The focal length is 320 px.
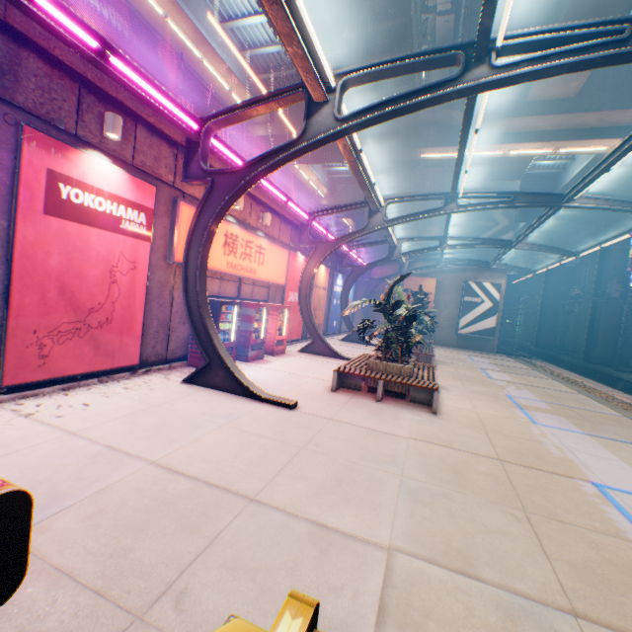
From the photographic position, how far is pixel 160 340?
8.42 meters

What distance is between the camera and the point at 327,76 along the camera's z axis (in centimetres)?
599

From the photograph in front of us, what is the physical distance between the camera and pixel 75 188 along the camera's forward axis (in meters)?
5.89

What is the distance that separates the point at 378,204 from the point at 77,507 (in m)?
12.9

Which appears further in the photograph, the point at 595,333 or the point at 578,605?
the point at 595,333

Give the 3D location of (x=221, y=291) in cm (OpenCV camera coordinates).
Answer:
(-316, -81, 1059)

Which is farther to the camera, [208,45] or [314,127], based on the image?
[208,45]

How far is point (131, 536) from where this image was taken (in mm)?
2844

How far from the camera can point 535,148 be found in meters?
17.8

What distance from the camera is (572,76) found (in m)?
14.3

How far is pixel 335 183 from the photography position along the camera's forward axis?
1314 inches

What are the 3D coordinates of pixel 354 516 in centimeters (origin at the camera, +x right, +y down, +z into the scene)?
(42, 221, 348)

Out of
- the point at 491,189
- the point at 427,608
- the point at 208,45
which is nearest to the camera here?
the point at 427,608

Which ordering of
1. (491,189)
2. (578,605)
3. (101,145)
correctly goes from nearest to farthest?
(578,605)
(101,145)
(491,189)

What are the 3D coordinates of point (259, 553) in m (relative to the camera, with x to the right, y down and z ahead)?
(-0.51, 2.13, 2.83)

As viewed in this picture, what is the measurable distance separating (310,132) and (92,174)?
173 inches

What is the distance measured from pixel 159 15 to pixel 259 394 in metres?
17.2

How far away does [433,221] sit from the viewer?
27.3 metres

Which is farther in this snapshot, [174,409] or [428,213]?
[428,213]

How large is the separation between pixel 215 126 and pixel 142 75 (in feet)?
5.75

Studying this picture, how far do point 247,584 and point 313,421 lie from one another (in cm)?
367

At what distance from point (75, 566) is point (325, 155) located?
917 inches

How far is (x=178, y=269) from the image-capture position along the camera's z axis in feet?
28.6
